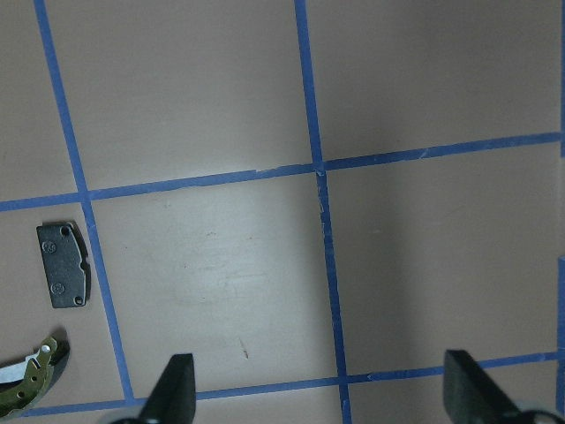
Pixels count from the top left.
Input: From this vantage point, how far off is point [407, 318] (centimeters)? Leave out the unit.
Output: 44.0
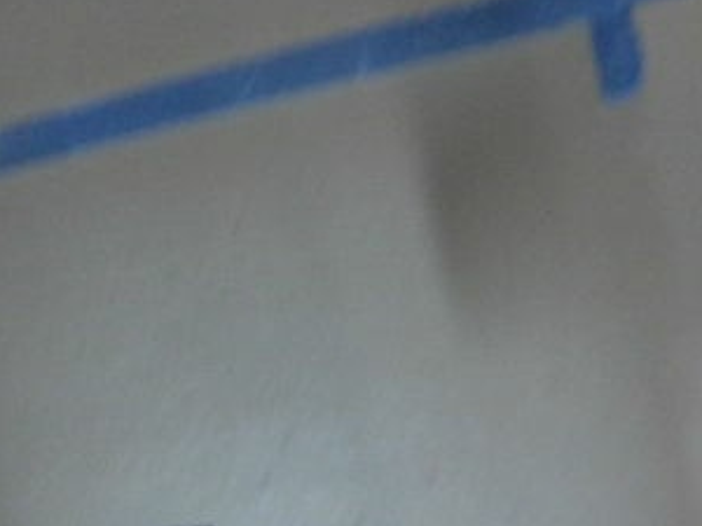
Input: From this vantage point, how far off is point [303, 375] (centimeters)? Leave out the unit.
Output: 23.9
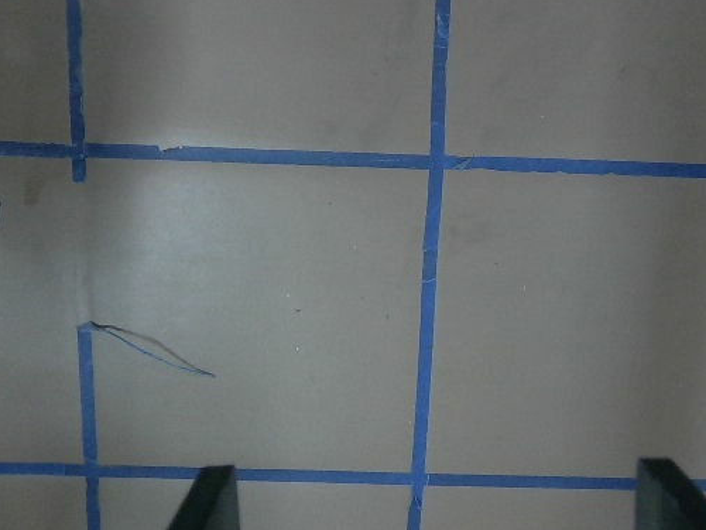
Input: From this vantage point, how far off is point [509, 184] (centimeters)? Leave out the unit.
Output: 45.4
